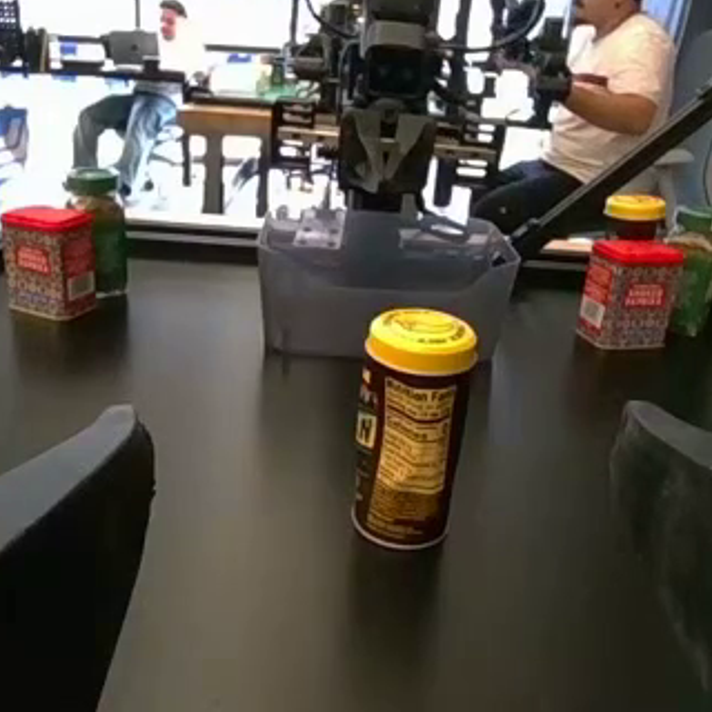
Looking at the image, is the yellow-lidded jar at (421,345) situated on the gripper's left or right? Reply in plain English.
In this image, the yellow-lidded jar at (421,345) sits on the gripper's right.
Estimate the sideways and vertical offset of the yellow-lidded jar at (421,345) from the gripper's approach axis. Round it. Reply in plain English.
To line the gripper up with the yellow-lidded jar at (421,345) in its own frame, it should move 4cm right and 7cm down.
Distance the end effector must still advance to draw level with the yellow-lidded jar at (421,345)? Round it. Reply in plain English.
Along the tool axis, the yellow-lidded jar at (421,345) sits beyond the tool tip by 22cm.
